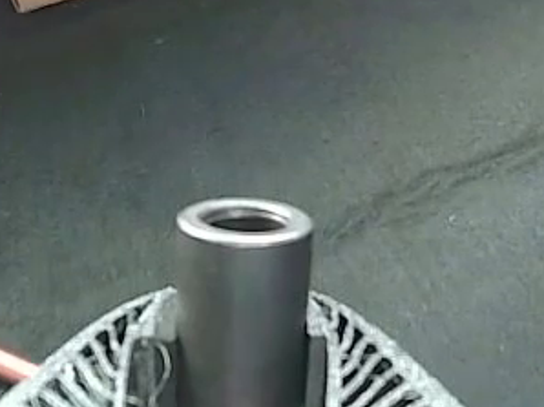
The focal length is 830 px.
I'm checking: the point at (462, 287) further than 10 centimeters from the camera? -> yep
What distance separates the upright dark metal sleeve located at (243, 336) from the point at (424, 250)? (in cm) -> Around 19.5 centimeters.
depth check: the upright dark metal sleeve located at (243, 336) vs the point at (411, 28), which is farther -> The more distant is the point at (411, 28).
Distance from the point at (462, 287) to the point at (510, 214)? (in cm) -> They're about 3.7 centimeters apart.
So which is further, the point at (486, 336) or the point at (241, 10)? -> The farther one is the point at (241, 10).
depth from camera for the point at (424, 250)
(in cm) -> 30.3 centimeters or so.
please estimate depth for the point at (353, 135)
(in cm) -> Estimated at 34.2 centimeters.
